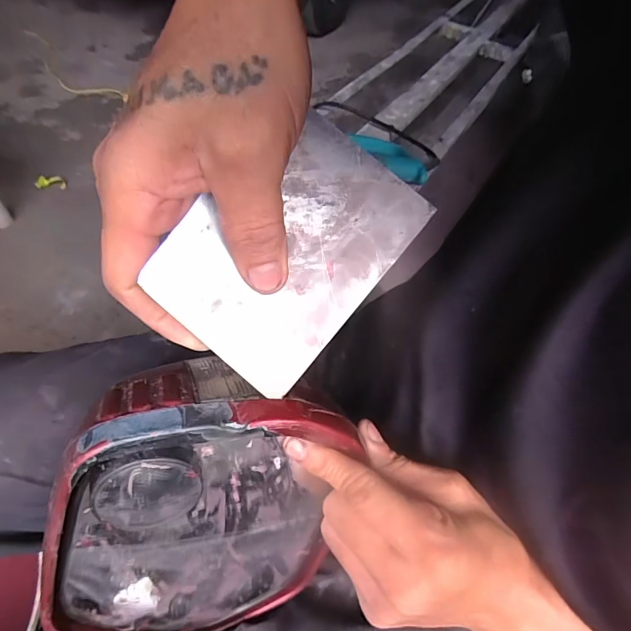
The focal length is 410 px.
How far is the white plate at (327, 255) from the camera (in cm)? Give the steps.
Edge pixels: (366, 152), (206, 348)
Real size: about 11.5 cm
Size in the image = sqrt((366 - 206)^2 + (348 - 152)^2) = 253 px
Distance from the camera = focal length * real size / size in the image = 410 * 11.5 / 253 = 18.6 cm
